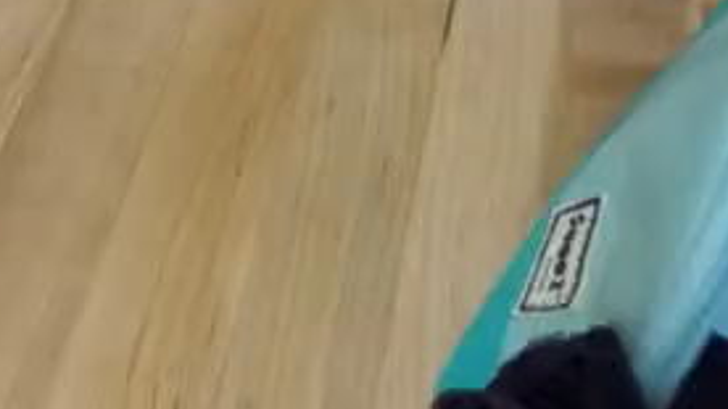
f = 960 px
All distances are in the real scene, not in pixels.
Prompt: I'm wondering how far the point at (304, 373) is from the point at (167, 312). Use a full sentence.
Response: The actual distance between the point at (167, 312) and the point at (304, 373) is close to 1.8 in.

Prompt: I'm wondering how far the point at (346, 299) is from the point at (486, 98). Use a full sentence.
Response: The actual distance between the point at (486, 98) and the point at (346, 299) is close to 3.6 in.

Prompt: I'm wondering how far the point at (391, 178) is from the point at (193, 51). Use a full sentence.
Response: The actual distance between the point at (193, 51) and the point at (391, 178) is close to 3.5 in.

